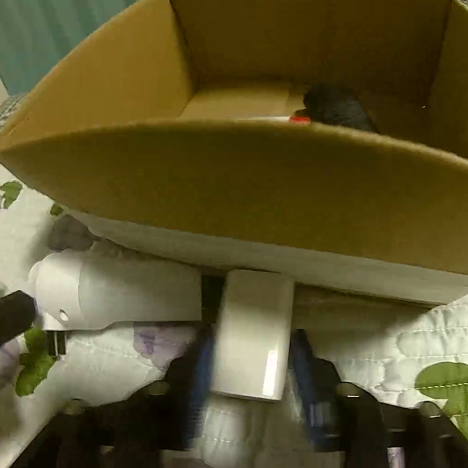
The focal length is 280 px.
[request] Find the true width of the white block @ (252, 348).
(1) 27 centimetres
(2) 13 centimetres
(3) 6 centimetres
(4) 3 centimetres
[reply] 4
